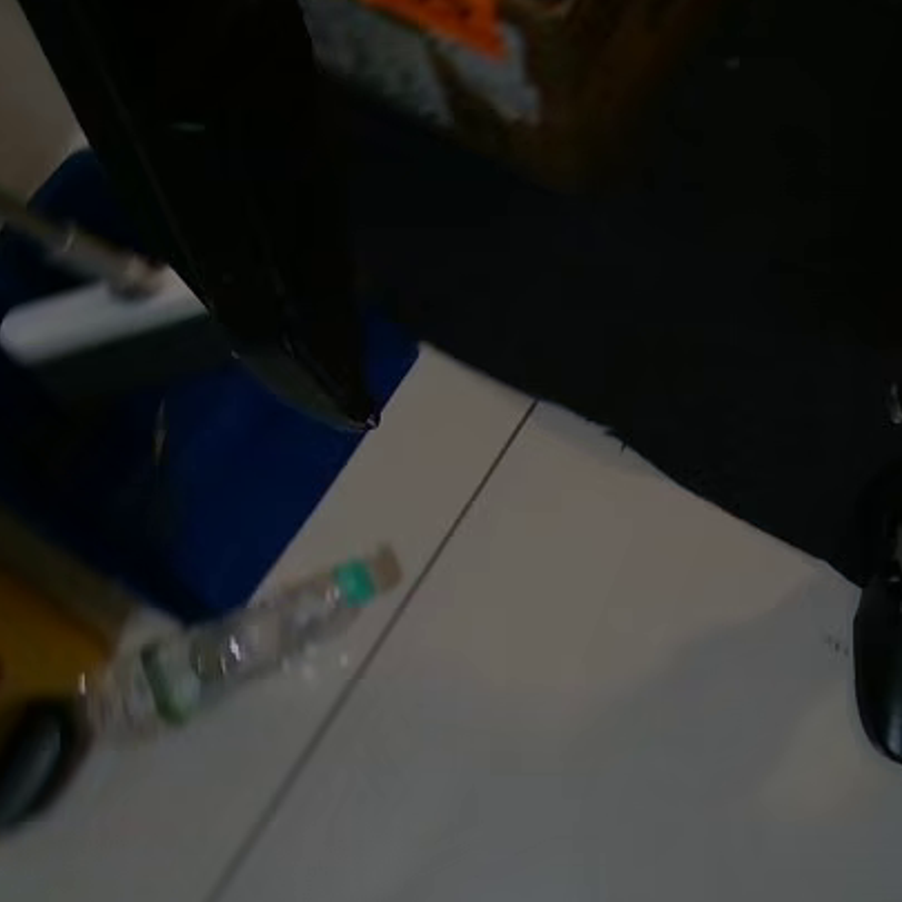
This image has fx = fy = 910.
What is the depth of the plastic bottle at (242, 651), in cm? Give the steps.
Actual size ≈ 20.8 cm
Edges: (88, 716), (378, 596)
Apparent size = √((378 - 88)² + (716 - 596)²) = 314 px
Depth = focal length × actual size / apparent size = 910 × 20.8 / 314 = 60.3 cm
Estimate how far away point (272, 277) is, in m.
0.082
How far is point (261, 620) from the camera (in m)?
0.628
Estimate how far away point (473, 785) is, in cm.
61.8
